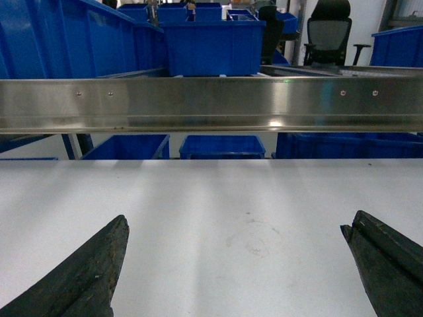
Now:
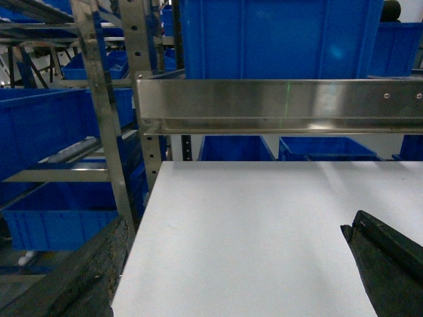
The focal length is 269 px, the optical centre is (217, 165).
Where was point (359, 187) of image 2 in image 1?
[239, 186]
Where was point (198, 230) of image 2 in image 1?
[50, 229]
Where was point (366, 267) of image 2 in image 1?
on the gripper
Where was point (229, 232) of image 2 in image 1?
[79, 230]
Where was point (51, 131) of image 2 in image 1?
out of view
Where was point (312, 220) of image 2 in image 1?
[170, 219]
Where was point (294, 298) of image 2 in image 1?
hidden
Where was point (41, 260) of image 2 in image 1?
out of view
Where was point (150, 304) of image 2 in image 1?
out of view
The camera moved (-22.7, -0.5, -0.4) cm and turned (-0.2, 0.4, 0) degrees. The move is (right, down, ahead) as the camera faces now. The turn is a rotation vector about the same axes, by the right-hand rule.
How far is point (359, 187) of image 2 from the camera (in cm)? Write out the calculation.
Match in image 1: (239, 186)
Lens distortion: small
Without the rotation = (239, 186) rotated by (0.2, -0.4, 0) degrees = (237, 185)
Parallax in x = 237 - 359 = -122 px
Pixels from centre = 237 - 217 = 20 px
Depth = (focal length × move right - pixels from centre × move ahead) / parallax = (269 × (-22.7) - 20 × (-0.4)) / (-122) = (-6106.3 - (-8)) / (-122) = -6098.3 / (-122) = 50.0 cm
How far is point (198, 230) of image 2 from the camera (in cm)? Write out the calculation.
Match in image 1: (50, 229)
Lens distortion: small
Without the rotation = (50, 229) rotated by (0.2, -0.4, 0) degrees = (48, 228)
Parallax in x = 48 - 198 = -150 px
Pixels from centre = 48 - 217 = -169 px
Depth = (focal length × move right - pixels from centre × move ahead) / parallax = (269 × (-22.7) - (-169) × (-0.4)) / (-150) = (-6106.3 - 67.6) / (-150) = -6173.9 / (-150) = 41.2 cm
